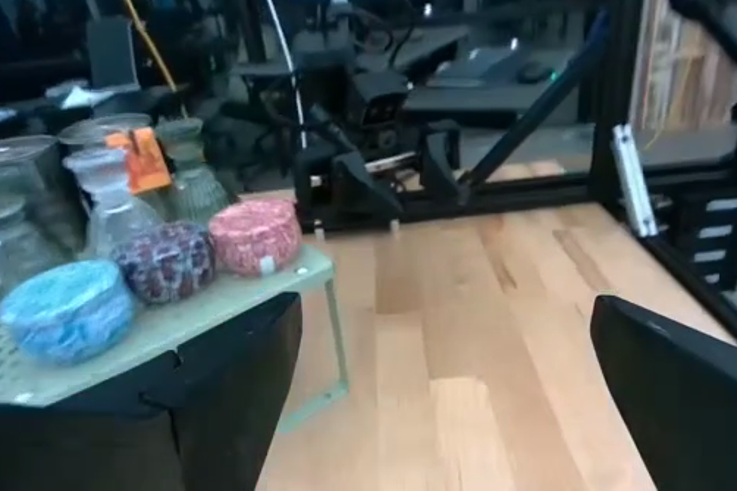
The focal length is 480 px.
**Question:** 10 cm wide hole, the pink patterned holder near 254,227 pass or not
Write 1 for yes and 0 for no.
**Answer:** 1

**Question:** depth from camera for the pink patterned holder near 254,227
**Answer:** 32.9 cm

